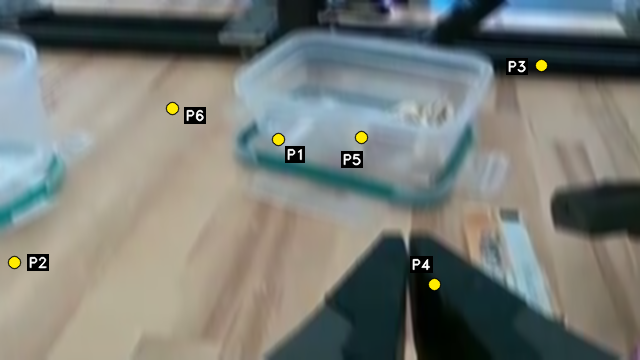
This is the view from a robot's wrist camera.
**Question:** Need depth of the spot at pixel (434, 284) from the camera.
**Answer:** 8.2 cm.

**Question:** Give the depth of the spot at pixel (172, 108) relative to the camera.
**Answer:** 52.9 cm.

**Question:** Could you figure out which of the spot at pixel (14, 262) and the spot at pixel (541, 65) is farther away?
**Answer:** The spot at pixel (541, 65).

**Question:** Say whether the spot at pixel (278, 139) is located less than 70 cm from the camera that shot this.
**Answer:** Yes.

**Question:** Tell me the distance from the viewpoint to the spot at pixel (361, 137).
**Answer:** 37.5 cm.

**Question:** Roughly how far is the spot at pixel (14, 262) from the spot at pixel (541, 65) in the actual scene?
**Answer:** 49.1 cm.

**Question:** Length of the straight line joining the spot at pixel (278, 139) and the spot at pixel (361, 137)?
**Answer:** 7.4 cm.

